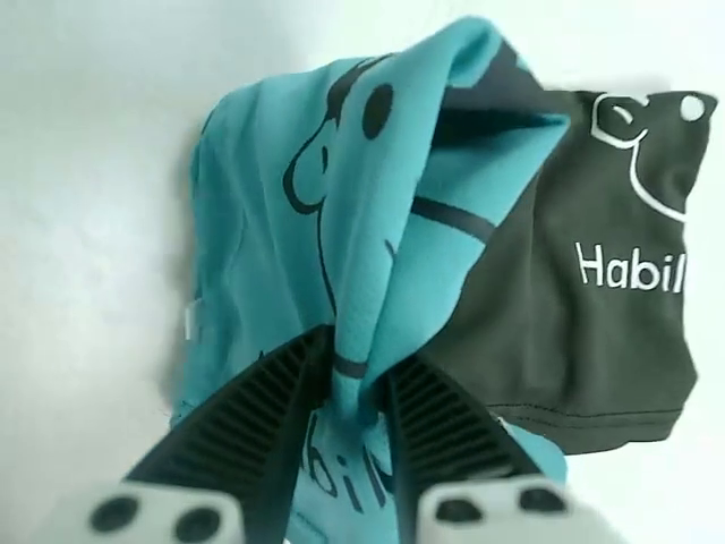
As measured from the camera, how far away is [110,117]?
0.22 meters

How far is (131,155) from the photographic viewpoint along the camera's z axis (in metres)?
0.22

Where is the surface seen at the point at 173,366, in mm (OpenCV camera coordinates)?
(-92, 43, 236)

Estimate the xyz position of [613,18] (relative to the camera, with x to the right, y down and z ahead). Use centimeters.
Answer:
(11.1, -11.8, 23.8)

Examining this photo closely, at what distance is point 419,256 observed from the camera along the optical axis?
11.2cm

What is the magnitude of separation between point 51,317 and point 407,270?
0.625 ft

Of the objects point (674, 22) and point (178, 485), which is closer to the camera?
point (178, 485)

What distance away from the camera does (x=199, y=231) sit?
0.20m

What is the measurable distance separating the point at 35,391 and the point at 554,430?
23.3 centimetres

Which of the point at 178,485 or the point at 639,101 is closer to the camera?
the point at 178,485

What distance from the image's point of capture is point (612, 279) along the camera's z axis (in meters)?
0.23

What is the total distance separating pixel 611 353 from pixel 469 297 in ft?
0.23

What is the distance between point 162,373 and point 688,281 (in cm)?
26.1

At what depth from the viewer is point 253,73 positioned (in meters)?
0.22

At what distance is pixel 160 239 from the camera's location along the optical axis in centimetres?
22.8

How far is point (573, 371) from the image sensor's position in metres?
0.22
